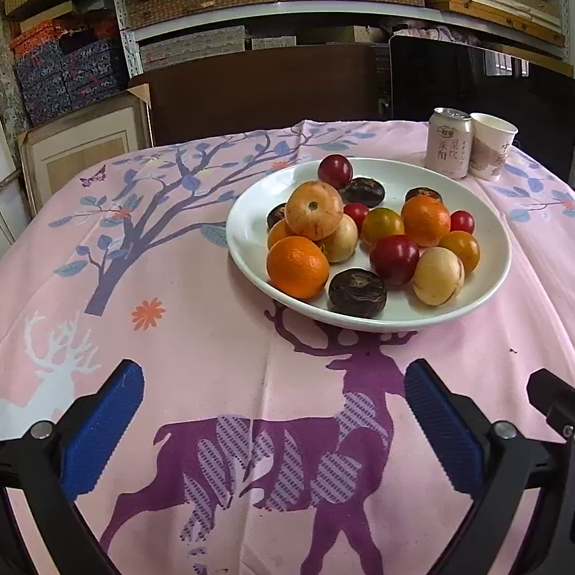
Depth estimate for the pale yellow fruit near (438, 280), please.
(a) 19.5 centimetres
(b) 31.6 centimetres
a
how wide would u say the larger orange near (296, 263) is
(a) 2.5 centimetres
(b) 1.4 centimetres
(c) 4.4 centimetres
c
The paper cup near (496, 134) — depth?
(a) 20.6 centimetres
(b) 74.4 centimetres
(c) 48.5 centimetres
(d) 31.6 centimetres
d
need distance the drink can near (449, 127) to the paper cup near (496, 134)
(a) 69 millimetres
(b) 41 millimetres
a
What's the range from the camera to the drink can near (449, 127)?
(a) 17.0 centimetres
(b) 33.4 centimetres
b
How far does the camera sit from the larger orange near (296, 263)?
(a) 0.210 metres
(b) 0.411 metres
a
